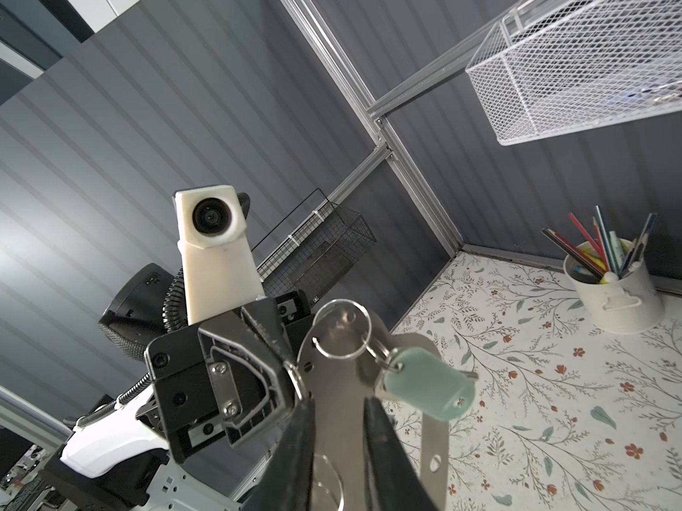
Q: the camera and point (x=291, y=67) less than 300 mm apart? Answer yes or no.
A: No
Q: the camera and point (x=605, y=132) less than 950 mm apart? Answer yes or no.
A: Yes
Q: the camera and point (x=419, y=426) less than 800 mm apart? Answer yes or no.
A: Yes
